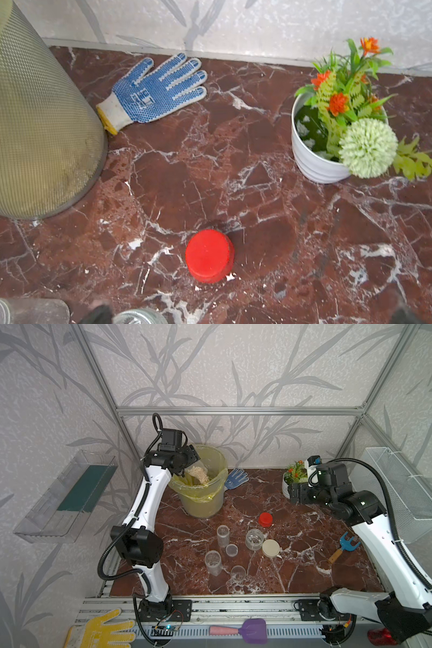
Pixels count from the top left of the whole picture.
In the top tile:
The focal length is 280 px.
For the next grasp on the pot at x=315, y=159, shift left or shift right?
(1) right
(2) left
(1) right
